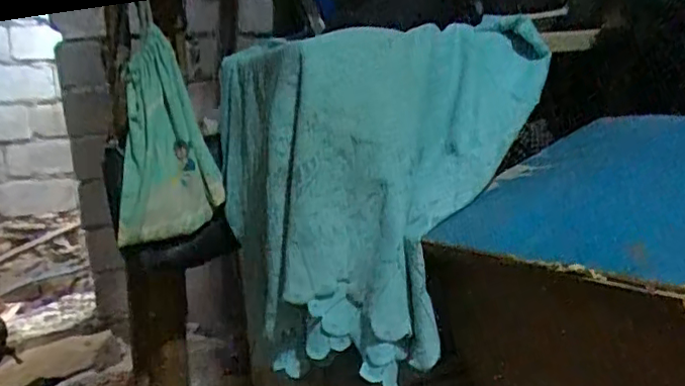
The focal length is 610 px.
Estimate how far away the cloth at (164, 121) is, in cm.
97.9
